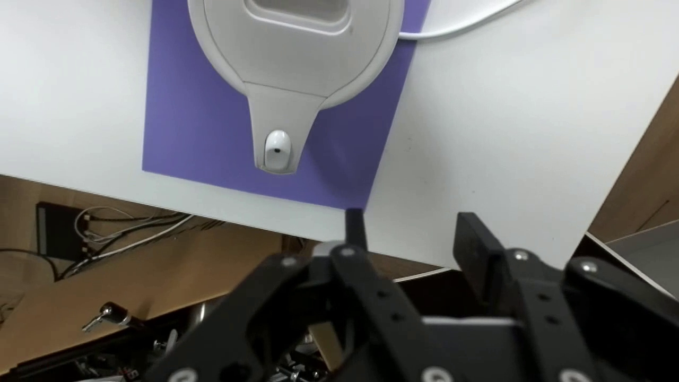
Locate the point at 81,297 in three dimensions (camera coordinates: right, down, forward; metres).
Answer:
(-0.634, 0.256, 0.953)

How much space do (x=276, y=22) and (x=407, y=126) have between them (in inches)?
9.56

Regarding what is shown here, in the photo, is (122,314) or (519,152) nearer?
(519,152)

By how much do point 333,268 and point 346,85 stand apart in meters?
0.148

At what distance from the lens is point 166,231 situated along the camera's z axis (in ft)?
4.091

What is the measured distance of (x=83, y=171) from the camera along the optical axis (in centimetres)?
42.8

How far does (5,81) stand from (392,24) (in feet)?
1.307

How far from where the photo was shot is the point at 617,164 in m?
0.469

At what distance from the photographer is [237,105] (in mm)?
412

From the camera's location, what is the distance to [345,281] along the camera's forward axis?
0.352ft

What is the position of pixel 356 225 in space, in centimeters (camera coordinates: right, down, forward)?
(0.6, 1.3, 14.9)

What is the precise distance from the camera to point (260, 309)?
0.096m

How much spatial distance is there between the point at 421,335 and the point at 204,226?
1252 millimetres

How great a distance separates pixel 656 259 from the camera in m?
1.390

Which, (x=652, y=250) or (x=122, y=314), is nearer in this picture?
(x=122, y=314)

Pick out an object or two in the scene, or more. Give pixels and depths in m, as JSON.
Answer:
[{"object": "small white lever switch", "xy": [277, 149], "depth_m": 0.259}]

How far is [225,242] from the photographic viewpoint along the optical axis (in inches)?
37.22

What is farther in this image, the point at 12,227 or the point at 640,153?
the point at 640,153
